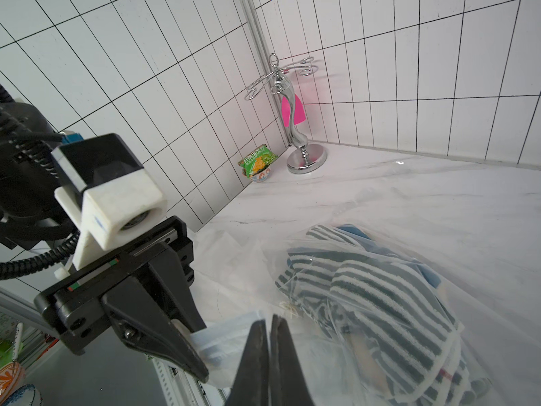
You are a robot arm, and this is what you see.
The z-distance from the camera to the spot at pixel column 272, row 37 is 814mm.
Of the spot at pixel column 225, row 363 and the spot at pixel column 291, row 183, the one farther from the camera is the spot at pixel column 291, row 183.
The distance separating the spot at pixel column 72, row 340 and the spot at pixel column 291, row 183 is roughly 705mm.
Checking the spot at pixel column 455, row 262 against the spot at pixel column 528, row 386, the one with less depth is the spot at pixel column 528, row 386.
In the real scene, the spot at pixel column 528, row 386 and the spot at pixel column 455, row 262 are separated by 177mm, point to point.
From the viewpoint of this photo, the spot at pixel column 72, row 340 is 142mm away.
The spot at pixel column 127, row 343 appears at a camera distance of 166mm.
